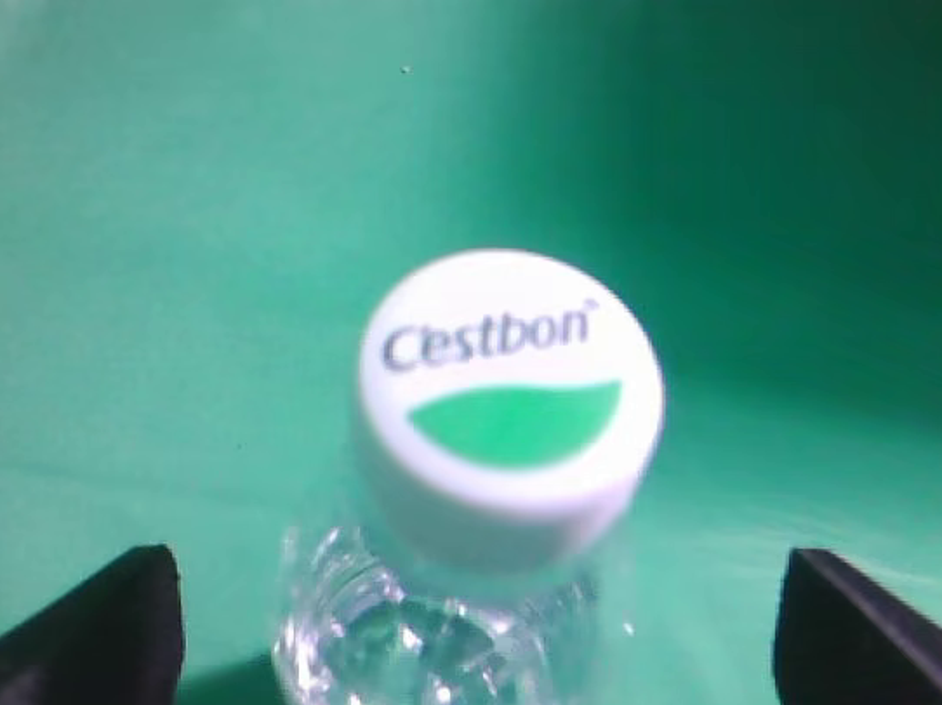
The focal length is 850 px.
The straight-line distance between the gripper tips and the green cloth at (124, 259) is 24.4 cm.
